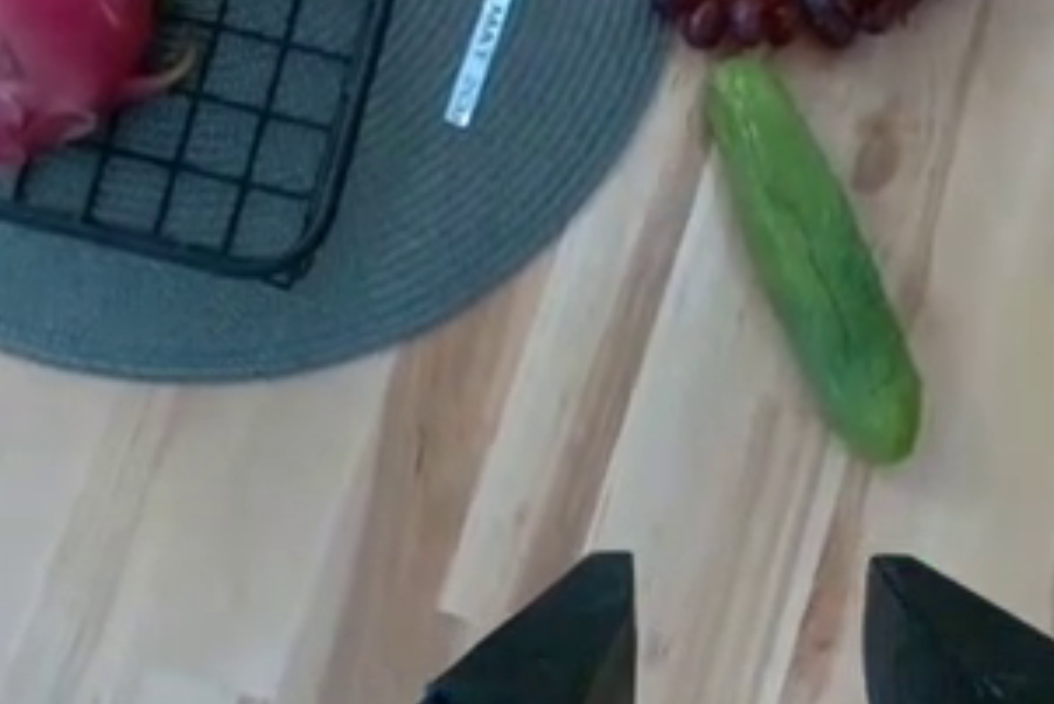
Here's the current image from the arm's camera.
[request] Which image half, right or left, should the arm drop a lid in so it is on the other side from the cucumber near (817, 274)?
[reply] left
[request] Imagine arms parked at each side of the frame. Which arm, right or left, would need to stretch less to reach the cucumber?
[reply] right
